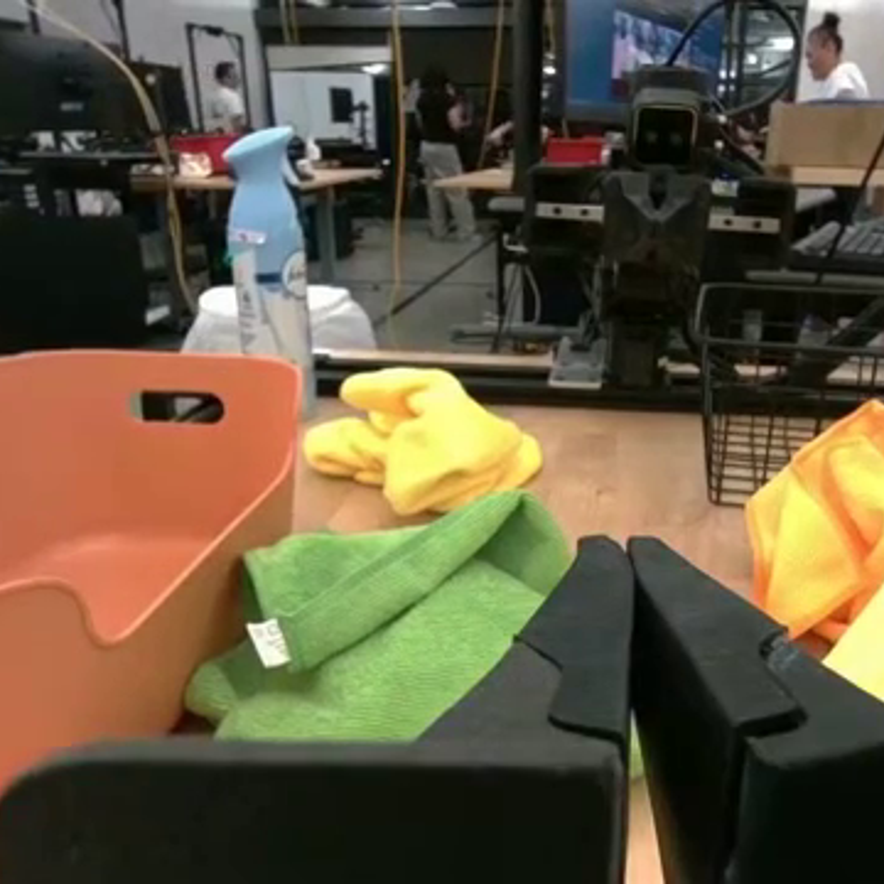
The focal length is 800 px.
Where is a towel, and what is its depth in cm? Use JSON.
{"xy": [430, 450], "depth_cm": 52.2}
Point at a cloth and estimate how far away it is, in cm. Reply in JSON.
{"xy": [877, 487], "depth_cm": 40.1}
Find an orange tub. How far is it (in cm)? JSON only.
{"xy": [6, 536], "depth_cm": 44.5}
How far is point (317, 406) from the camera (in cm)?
76.1
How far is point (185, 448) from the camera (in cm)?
47.7
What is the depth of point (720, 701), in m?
0.064
